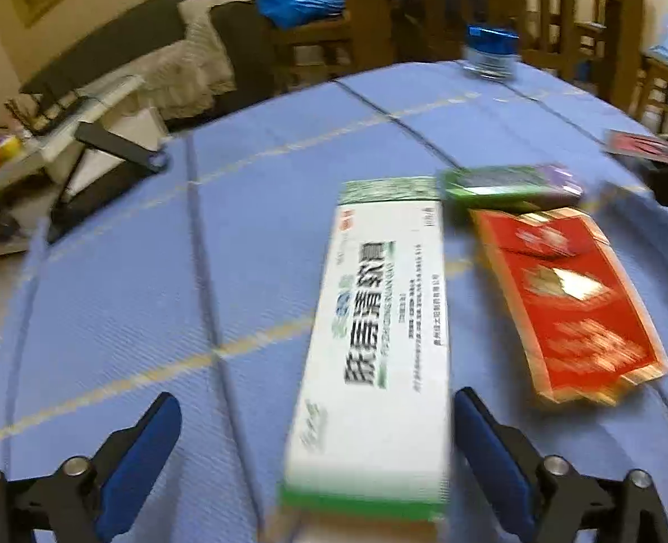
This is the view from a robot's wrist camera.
[request] Which is at a greater distance from the camera, point (209, 132) or point (346, 235)?
[reply] Point (209, 132)
[request] Less than 91 mm from the camera: is that where point (274, 216) is? Write 1 for yes and 0 for no.
[reply] 0
[request] Figure out whether point (334, 382) or point (355, 127) is nearer the camera.
[reply] Point (334, 382)
[request] Work out how far point (424, 352) is from the camera's viewpoint.
[reply] 103 mm
[request] If I'm looking through this camera, how far away is point (190, 163)?
[reply] 276 mm
[request] Determine the distance from point (190, 163) to point (355, 127).
[reply] 145 mm
[request] what is distance between point (424, 352) and point (334, 382)
[reply] 29 mm
